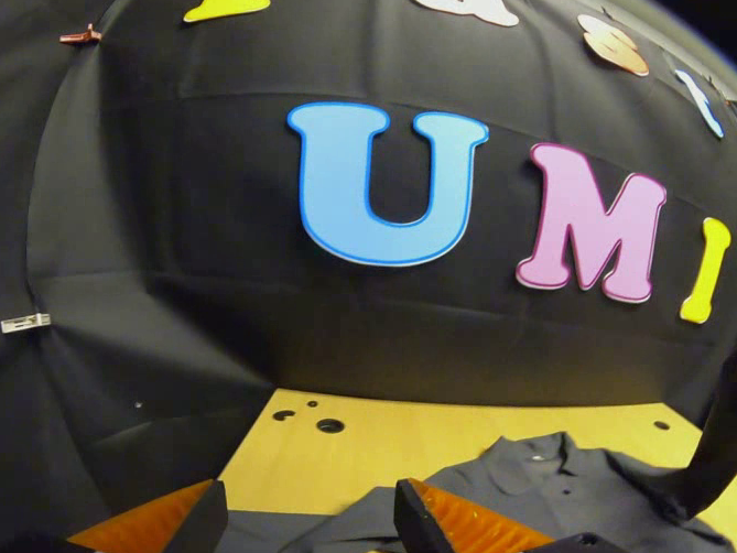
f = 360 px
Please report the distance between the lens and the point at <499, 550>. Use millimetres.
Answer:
about 70 mm
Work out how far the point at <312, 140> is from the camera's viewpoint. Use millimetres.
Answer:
about 547 mm
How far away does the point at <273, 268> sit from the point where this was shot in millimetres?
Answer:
about 602 mm
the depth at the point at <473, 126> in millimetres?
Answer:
about 557 mm
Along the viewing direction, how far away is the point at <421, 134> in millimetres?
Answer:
about 559 mm
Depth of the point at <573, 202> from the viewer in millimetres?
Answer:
about 577 mm
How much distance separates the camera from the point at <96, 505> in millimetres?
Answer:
about 402 mm
